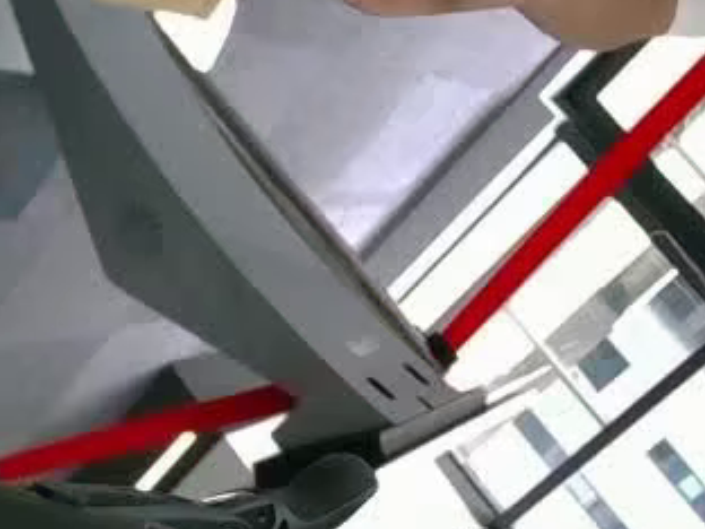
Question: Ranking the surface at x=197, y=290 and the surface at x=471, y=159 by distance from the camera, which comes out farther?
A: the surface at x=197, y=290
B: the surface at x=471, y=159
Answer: B: the surface at x=471, y=159

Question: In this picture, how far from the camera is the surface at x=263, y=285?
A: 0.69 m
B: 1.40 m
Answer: B: 1.40 m

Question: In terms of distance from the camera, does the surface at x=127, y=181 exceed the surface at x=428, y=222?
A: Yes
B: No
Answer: B: No

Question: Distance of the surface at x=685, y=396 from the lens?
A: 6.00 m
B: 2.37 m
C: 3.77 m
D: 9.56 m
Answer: C: 3.77 m

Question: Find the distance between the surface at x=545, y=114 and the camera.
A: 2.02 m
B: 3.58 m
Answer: B: 3.58 m

